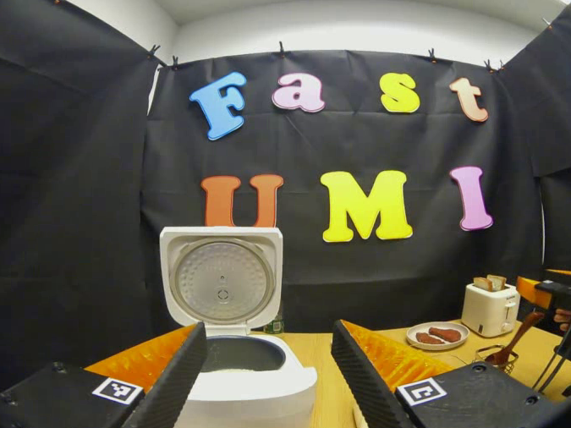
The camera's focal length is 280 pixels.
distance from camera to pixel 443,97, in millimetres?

From the viewpoint of this photo, pixel 443,97 is 1037 mm away.

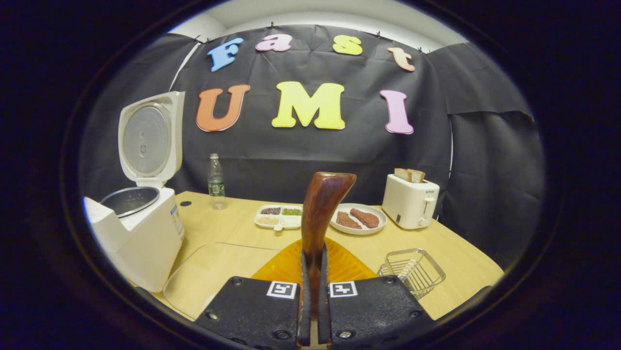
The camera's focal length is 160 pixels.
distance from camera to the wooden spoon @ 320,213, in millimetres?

From the viewpoint of this photo, the wooden spoon @ 320,213 is 92 mm away.

